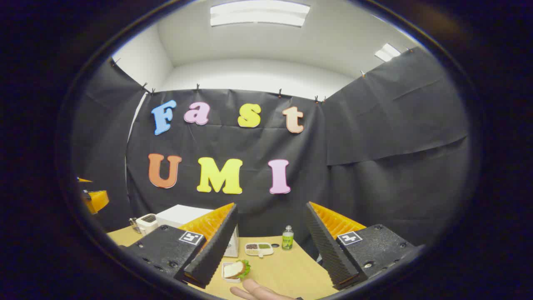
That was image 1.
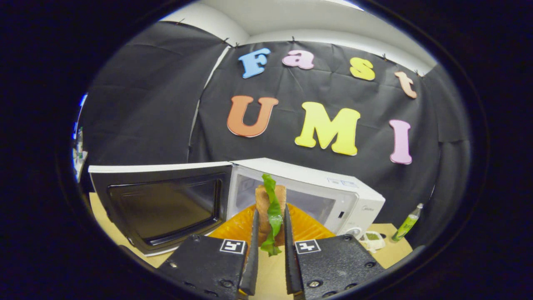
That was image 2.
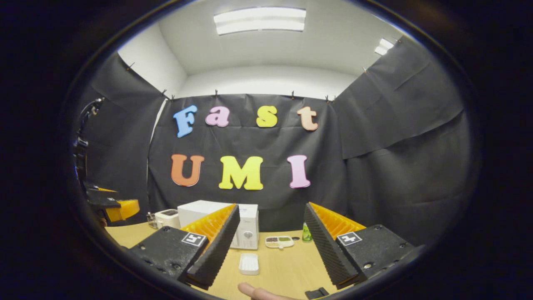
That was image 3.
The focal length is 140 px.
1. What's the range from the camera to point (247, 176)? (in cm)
102.9
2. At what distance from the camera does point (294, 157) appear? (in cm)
106.6
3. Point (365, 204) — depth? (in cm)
67.4
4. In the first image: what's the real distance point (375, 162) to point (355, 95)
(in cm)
60.7
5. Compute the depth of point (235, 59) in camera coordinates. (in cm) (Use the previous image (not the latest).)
75.5
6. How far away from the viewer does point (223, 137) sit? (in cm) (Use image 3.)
110.5
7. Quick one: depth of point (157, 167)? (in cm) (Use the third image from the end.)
77.1
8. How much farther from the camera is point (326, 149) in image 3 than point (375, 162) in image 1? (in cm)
46.6
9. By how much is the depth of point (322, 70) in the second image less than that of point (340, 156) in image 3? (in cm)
36.6
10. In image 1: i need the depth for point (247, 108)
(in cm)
108.1
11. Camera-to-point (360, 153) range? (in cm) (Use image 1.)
72.8
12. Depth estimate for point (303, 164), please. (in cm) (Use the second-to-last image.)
69.4
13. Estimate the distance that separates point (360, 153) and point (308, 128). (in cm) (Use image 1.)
52.7
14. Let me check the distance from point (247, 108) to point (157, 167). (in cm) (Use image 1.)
95.4
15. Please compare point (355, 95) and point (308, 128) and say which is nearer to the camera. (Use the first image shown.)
point (355, 95)
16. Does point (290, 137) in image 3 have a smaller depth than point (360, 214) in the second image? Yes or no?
No
